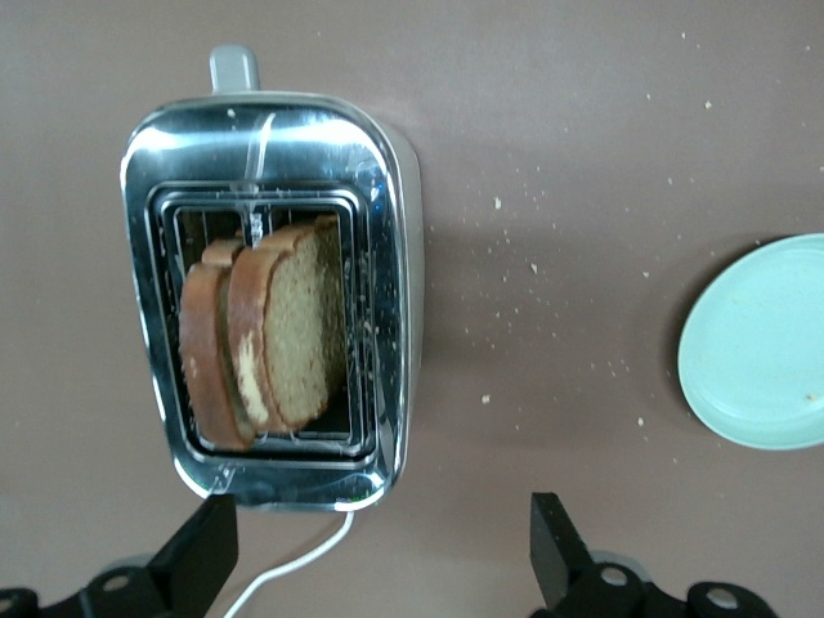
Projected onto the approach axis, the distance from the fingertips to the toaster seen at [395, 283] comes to 10.8 cm.
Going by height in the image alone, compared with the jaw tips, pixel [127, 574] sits lower.
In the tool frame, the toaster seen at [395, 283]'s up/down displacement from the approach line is 6.9 cm up.
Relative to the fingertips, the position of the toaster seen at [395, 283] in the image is higher.
